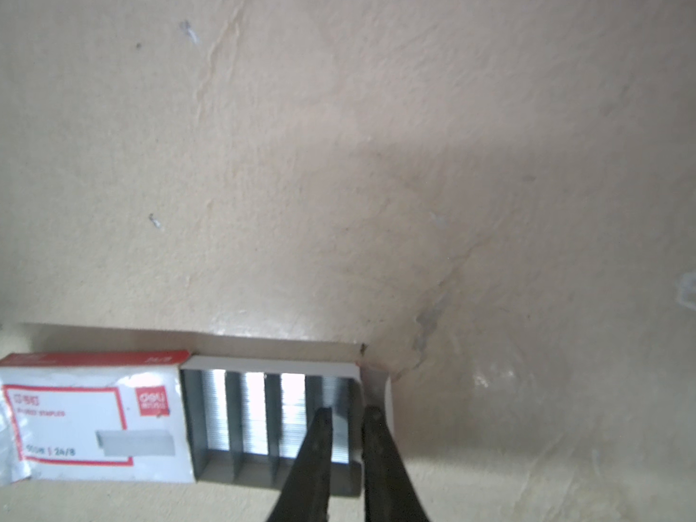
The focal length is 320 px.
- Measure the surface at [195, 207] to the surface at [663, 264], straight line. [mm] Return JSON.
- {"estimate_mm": 132}
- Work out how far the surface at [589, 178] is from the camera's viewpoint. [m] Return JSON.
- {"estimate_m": 0.083}
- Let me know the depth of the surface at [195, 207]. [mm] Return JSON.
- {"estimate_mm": 99}
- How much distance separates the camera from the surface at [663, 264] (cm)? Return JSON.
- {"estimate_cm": 8.5}
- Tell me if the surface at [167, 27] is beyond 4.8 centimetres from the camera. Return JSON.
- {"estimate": true}
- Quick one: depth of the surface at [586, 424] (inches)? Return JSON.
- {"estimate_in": 3.8}
